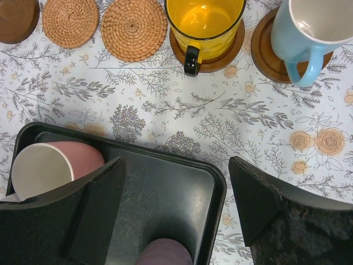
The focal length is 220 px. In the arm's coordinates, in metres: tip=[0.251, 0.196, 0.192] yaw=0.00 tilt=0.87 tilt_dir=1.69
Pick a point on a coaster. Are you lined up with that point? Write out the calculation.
Coaster: at (263, 52)
Going straight down, the gripper lands at: (196, 146)
Gap right in the image ≈ 0.098 m
Gap up in the image ≈ 0.134 m
Image right, in the arm's axes = (cos(yaw), sin(yaw)) = (cos(0.00), sin(0.00)) = (1.000, 0.000)
Image up, in the arm's axes = (-sin(yaw), cos(yaw)) = (0.000, 1.000)
Move = gap right × image right + gap up × image up = 0.098 × (1.000, 0.000) + 0.134 × (0.000, 1.000) = (0.098, 0.134) m
New position = tip + move = (0.251, 0.196) + (0.098, 0.134) = (0.349, 0.330) m
Distance to move = √(0.098² + 0.134²) = 0.166 m
Lined up (within 0.02 m)? 0.166 ≥ 0.02, so no
